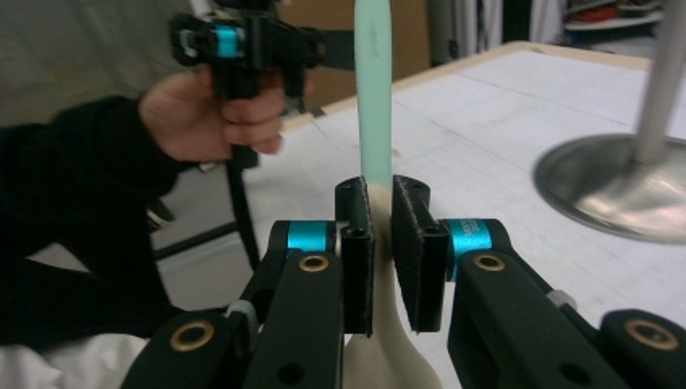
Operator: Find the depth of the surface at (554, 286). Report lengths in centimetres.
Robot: 21.8
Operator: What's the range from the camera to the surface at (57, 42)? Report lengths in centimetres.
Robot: 167.5
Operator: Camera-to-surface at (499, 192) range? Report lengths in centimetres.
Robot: 30.6
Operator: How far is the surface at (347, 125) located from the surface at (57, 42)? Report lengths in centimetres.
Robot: 191.3
